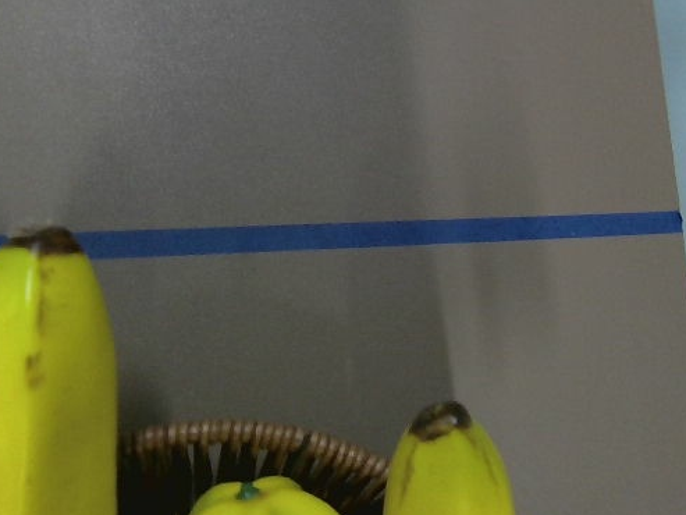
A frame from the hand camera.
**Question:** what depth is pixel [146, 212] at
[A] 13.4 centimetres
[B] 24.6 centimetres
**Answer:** [B]

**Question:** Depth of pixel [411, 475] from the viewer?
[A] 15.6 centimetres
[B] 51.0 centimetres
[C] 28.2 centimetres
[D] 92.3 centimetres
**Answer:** [A]

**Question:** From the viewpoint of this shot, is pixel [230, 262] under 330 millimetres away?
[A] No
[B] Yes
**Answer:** [B]

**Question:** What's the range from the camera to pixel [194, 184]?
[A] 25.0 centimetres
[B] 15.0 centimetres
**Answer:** [A]

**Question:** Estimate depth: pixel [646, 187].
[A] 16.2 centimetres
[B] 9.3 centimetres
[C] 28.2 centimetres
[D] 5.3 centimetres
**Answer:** [C]

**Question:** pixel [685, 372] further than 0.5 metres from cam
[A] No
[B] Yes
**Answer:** [A]

